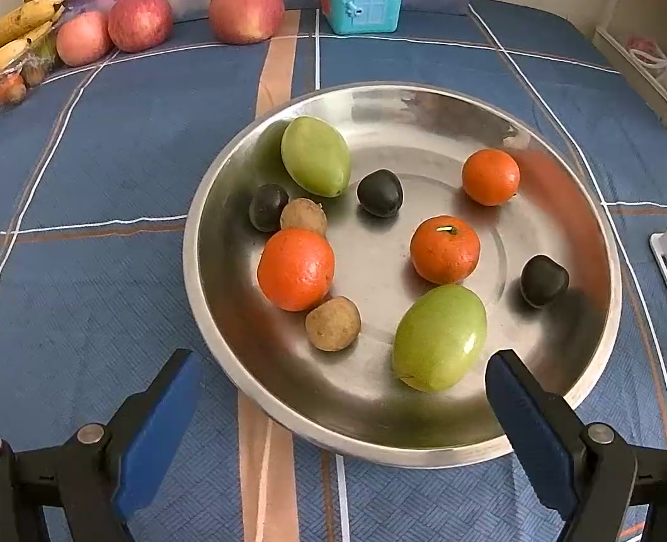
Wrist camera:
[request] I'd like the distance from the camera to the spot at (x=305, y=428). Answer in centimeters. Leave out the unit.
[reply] 13.2
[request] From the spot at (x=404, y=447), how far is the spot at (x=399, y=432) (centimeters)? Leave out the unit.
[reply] 1.7
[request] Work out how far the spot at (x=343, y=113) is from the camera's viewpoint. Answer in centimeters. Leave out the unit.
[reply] 23.6
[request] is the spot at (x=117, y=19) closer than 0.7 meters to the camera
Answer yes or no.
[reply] Yes
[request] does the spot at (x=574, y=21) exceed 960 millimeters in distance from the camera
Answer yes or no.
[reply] No
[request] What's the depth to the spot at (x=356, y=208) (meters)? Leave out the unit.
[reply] 0.221
